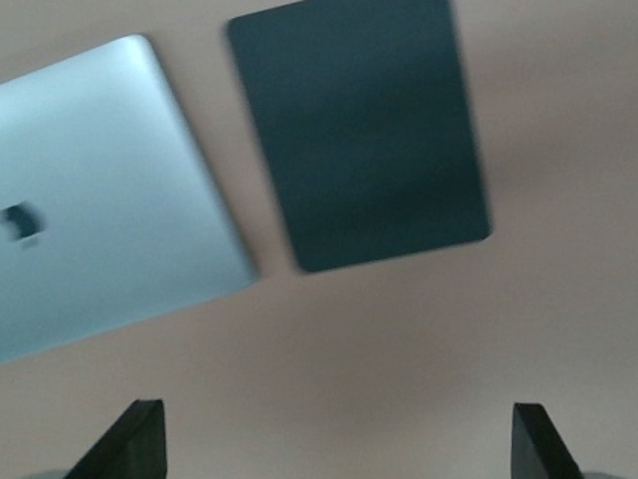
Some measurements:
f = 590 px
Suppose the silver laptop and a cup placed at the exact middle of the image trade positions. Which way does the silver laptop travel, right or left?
right
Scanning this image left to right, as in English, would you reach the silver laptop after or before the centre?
before
